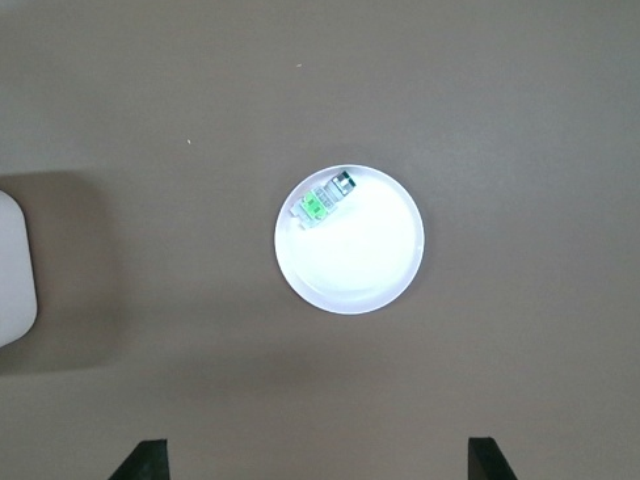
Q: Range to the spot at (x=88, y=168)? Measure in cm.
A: approx. 67.0cm
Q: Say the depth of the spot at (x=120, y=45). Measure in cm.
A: approx. 66.0cm
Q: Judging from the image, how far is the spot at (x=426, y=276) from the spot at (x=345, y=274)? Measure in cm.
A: approx. 10.4cm
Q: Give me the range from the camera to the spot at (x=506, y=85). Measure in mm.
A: approx. 624mm
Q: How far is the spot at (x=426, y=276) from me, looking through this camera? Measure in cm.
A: approx. 64.1cm
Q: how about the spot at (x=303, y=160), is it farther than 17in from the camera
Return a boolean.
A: true
